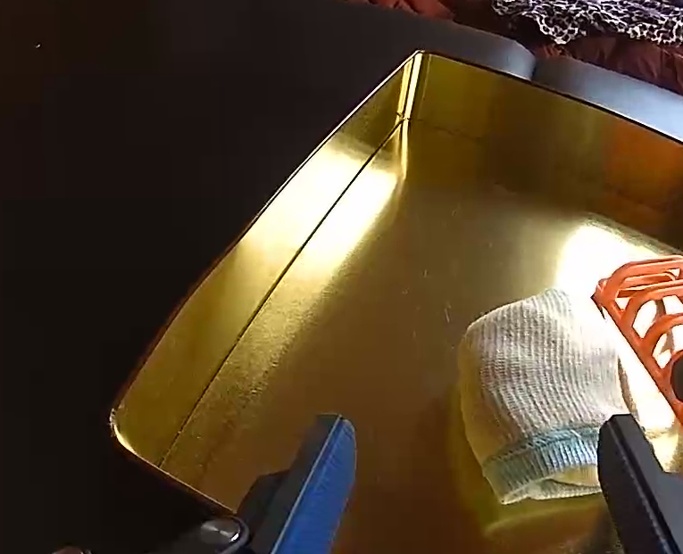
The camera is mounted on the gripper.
The distance from the camera to the spot at pixel (x=546, y=386) exceeds that to the spot at pixel (x=283, y=524) by eight centimetres.
The camera is separated from the spot at pixel (x=371, y=295) by twenty-five centimetres.
The spot at pixel (x=521, y=483) lies at roughly sixteen centimetres from the camera.
